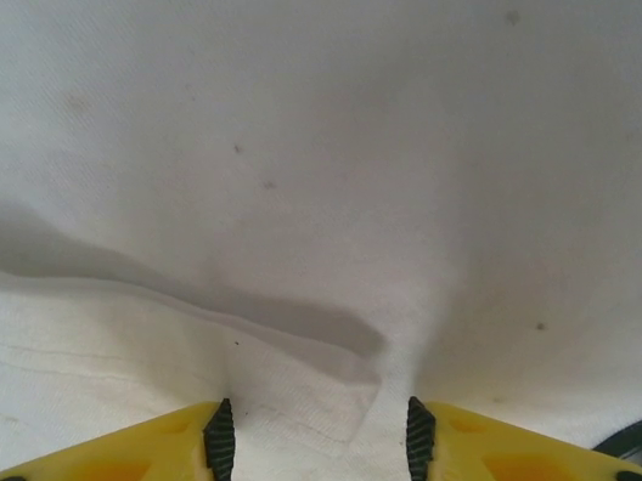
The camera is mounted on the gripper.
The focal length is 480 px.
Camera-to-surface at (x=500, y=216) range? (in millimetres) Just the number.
79
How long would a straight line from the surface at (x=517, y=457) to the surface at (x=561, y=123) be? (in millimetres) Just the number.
50
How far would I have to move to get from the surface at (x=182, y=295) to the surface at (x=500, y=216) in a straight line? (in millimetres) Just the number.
58
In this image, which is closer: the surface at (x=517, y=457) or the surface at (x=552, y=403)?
surface at (x=517, y=457)
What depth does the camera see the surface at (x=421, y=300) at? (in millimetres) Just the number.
86
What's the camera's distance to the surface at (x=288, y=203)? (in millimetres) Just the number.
80
